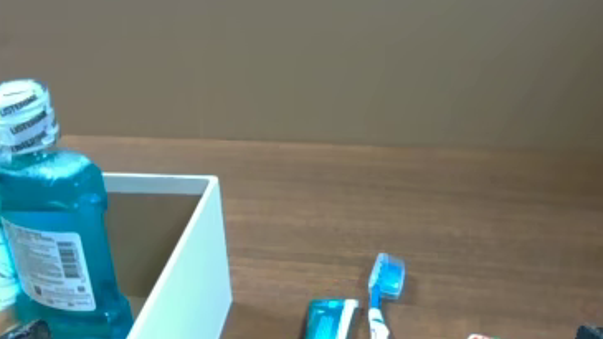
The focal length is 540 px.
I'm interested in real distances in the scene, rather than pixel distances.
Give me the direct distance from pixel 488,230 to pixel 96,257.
12.5 inches.

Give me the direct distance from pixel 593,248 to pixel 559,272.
2.0 inches.

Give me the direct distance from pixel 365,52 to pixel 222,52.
6.3 inches.

